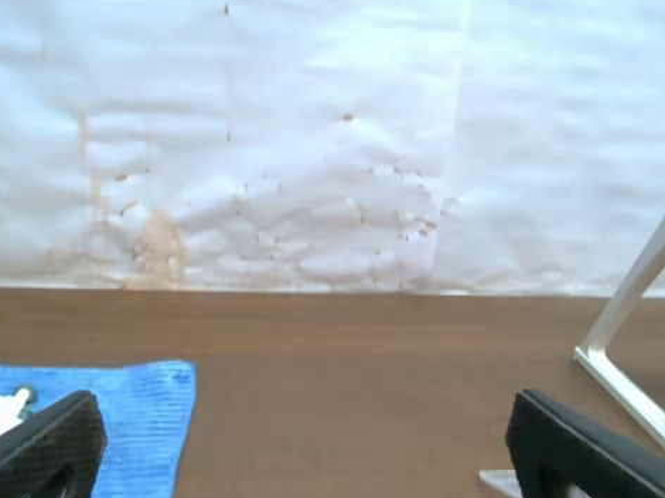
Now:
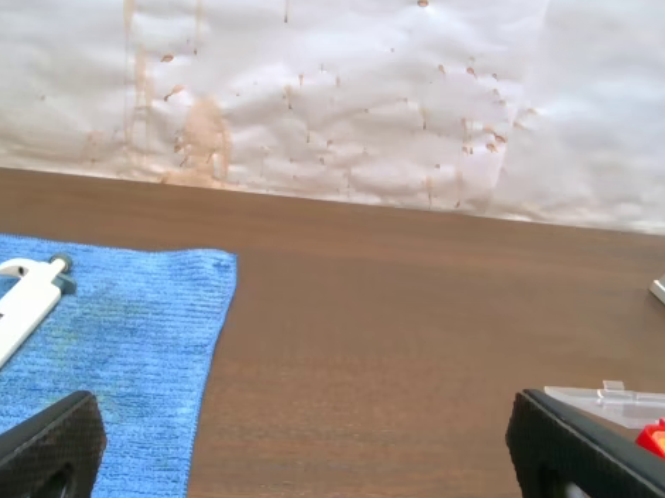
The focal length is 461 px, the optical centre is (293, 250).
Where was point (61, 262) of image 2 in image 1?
[25, 392]
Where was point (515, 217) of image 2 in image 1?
[454, 291]
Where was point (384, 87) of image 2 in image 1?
[321, 189]
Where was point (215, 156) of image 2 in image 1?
[171, 260]
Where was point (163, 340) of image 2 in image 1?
[128, 464]
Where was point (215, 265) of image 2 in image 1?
[175, 377]
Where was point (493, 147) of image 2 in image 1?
[425, 233]
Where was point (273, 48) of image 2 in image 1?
[219, 163]
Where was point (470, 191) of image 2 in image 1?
[410, 273]
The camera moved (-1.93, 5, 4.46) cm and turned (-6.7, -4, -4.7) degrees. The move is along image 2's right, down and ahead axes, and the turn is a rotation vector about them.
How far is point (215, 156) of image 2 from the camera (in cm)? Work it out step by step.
Match in image 1: (171, 260)
Lens distortion: small
Corrected for the turn = (171, 260) rotated by (6.7, 4, 4.7) degrees = (206, 198)
Parallax in y = 198 − 156 = 42 px
Pixels from centre = 198 − 250 = -52 px
Depth = (focal length × move down − pixels from centre × move ahead) ÷ parallax = (461 × 5 − (-52) × 4.46) ÷ 42 = (2305 − (-231.92)) ÷ 42 = 2536.92 ÷ 42 = 60.4 cm
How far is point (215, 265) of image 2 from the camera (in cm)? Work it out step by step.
Match in image 1: (175, 377)
Lens distortion: small
Corrected for the turn = (175, 377) rotated by (6.7, 4, 4.7) degrees = (204, 311)
Parallax in y = 311 − 265 = 46 px
Pixels from centre = 311 − 250 = 61 px
Depth = (focal length × move down − pixels from centre × move ahead) ÷ parallax = (461 × 5 − 61 × 4.46) ÷ 46 = (2305 − 272.06) ÷ 46 = 2032.94 ÷ 46 = 44.2 cm
